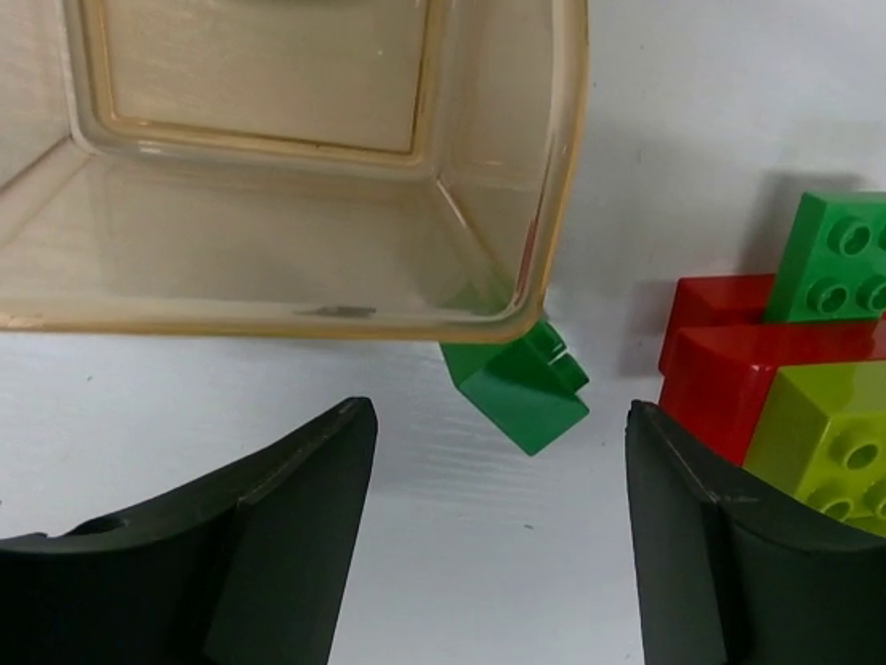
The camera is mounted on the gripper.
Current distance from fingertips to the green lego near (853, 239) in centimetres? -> 9.8 cm
